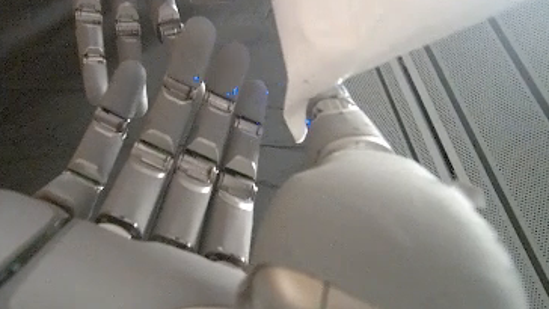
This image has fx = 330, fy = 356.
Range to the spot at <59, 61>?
56.3 cm

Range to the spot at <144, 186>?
9.6 cm

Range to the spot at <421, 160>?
140.3 cm

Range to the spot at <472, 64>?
132.1 cm

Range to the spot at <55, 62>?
55.7 cm

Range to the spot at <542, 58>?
118.2 cm

